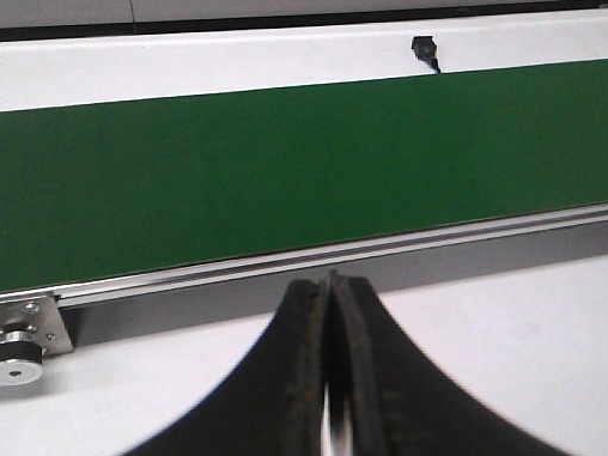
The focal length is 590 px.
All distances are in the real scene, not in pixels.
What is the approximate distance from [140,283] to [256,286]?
0.321 ft

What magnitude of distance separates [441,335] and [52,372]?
24.8 cm

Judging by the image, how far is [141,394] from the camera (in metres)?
0.37

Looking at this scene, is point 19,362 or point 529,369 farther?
point 529,369

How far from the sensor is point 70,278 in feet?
1.09

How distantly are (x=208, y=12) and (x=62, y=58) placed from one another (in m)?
0.15

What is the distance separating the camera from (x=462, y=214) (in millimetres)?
377

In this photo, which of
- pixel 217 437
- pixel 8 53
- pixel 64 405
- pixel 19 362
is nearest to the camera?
pixel 217 437

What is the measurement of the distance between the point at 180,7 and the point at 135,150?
245 millimetres

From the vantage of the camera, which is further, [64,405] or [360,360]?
[64,405]

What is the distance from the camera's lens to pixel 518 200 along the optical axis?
38.8cm

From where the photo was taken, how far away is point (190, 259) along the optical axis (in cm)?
34.5

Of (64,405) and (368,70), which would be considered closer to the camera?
(64,405)

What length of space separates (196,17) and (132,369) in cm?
36.7

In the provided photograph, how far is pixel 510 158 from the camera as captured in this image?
16.19 inches

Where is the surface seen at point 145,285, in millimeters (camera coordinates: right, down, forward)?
(-91, 33, 346)

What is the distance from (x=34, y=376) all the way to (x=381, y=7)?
1.593 feet

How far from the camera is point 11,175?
1.228 ft

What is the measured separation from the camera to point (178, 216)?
1.192 ft

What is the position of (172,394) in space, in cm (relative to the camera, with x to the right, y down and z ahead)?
(-7.9, 10.0, 36.9)

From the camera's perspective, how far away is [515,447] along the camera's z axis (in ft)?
0.21

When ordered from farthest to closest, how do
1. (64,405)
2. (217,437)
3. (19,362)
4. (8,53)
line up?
(8,53), (64,405), (19,362), (217,437)

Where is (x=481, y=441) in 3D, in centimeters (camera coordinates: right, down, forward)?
(2.0, 2.3, 6.7)
